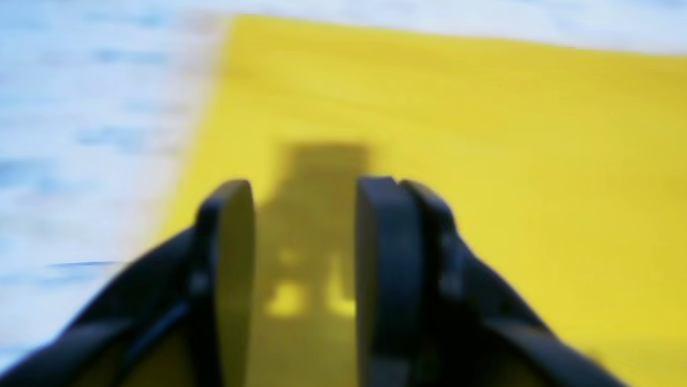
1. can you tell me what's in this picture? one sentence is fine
a blurry view of dark gripper fingers over a flat yellow thing that looks like cloth, on a whitish surface with bluish marks.
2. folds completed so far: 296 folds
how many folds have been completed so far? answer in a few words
296 folds
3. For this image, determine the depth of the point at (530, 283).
The point at (530, 283) sits about 198 mm away.
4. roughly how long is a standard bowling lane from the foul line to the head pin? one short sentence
it's about 60 feet, or roughly 18 meters.
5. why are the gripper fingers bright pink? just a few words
they're not pink, they're dark
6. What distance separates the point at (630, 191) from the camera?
It's roughly 199 mm from the lens.
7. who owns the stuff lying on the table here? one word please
unknown
